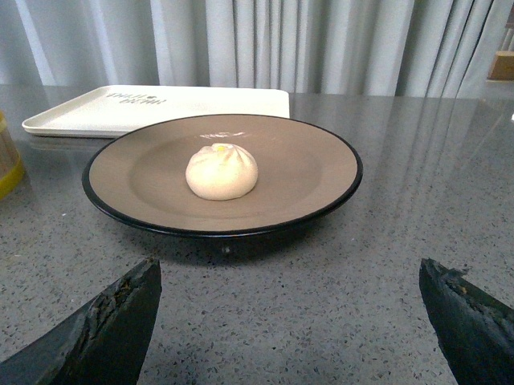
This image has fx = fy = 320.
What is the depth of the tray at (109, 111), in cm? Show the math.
Physical size ≈ 42.2 cm
Edges: (29, 118), (287, 96)
Size in the image = √((287 − 29)² + (118 − 96)²) = 259 px
Depth = focal length × physical size ÷ size in the image = 320 × 42.2 ÷ 259 = 52.1 cm
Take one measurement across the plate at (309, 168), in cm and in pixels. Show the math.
Physical size ≈ 20.8 cm
Edges: (82, 181), (362, 169)
Size in the image = √((362 − 82)² + (181 − 169)²) = 280 px
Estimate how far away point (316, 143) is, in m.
0.312
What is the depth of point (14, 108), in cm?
55.2
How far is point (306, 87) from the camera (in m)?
0.685
